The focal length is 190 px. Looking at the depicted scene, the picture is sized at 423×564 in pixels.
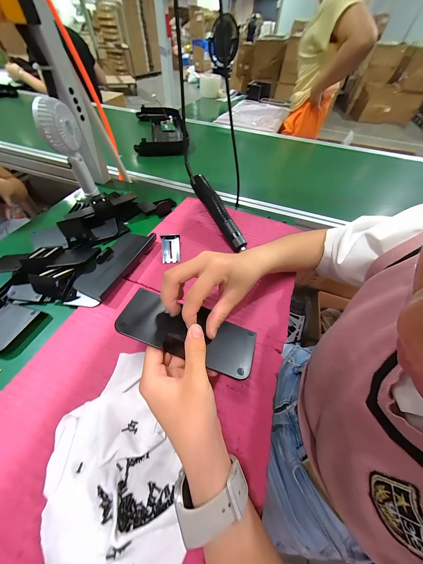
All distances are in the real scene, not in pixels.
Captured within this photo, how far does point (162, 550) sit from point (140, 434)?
8.8 centimetres

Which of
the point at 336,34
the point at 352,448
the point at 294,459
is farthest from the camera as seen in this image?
the point at 336,34

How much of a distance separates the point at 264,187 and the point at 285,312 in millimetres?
1155

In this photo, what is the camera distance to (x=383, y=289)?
220mm

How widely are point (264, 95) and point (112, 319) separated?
1635 mm

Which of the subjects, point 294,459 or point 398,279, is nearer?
point 398,279

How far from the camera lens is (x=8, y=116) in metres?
1.14

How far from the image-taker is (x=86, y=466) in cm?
19.4

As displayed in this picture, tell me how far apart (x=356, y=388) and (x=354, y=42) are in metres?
1.16

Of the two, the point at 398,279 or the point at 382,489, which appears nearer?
the point at 382,489

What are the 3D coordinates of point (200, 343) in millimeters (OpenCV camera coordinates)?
(-11, 62, 190)

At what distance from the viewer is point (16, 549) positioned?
6.47 inches

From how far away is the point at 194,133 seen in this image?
3.163ft

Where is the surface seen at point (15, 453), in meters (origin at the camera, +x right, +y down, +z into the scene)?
(-0.208, 0.183, 0.200)

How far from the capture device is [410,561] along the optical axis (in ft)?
0.46

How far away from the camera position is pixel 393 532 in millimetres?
153

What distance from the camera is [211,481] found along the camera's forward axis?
0.487 feet

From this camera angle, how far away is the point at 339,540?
0.27 metres

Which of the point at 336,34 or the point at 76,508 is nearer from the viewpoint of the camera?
the point at 76,508

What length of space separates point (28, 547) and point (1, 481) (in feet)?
0.21

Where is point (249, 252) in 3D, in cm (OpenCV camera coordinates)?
(5.3, -4.1, 26.7)

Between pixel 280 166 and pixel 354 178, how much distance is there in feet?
2.18

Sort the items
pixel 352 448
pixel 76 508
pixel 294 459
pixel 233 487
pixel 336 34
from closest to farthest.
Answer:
pixel 233 487, pixel 76 508, pixel 352 448, pixel 294 459, pixel 336 34
